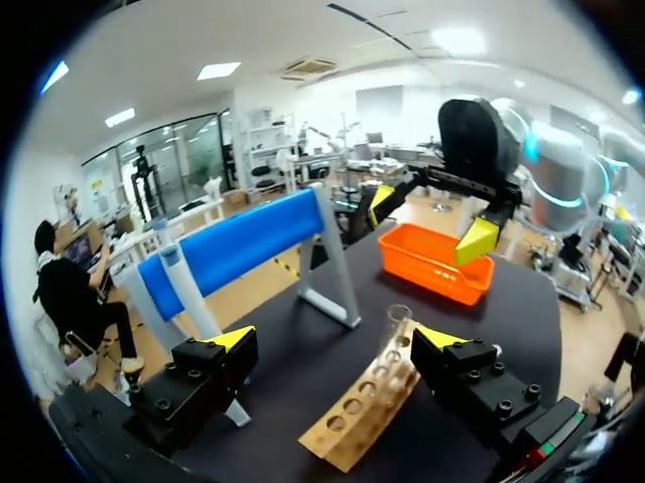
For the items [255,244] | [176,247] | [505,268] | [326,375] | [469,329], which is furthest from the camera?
[505,268]

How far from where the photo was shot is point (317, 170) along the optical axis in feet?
7.506

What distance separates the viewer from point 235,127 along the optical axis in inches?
146.71

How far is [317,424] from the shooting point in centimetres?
18.5

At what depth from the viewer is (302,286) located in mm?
480

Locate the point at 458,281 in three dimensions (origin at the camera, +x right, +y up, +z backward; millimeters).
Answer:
(270, -63, -403)

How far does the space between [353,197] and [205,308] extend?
8.231ft

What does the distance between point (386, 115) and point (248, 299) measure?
5.537 m

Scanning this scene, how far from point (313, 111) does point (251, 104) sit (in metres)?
1.739

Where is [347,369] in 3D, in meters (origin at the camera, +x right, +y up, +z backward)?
(0.025, -0.204, -0.330)

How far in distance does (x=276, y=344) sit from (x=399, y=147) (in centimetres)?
543.6

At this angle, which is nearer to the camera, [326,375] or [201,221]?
[326,375]

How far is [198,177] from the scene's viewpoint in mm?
4450

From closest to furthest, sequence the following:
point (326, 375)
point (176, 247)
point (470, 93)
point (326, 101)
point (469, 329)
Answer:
point (176, 247), point (326, 375), point (469, 329), point (470, 93), point (326, 101)

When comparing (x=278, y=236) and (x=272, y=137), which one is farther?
(x=272, y=137)

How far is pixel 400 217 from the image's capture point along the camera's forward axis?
2731mm

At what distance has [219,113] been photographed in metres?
4.023

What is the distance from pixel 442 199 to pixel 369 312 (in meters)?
3.387

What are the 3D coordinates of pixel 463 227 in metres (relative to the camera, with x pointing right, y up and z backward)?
(1.136, 0.210, -1.617)

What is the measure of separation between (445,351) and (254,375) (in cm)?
36.4

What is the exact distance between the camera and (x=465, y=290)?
403 millimetres

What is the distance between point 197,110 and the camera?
11.937 feet

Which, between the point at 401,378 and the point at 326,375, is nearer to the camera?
the point at 401,378
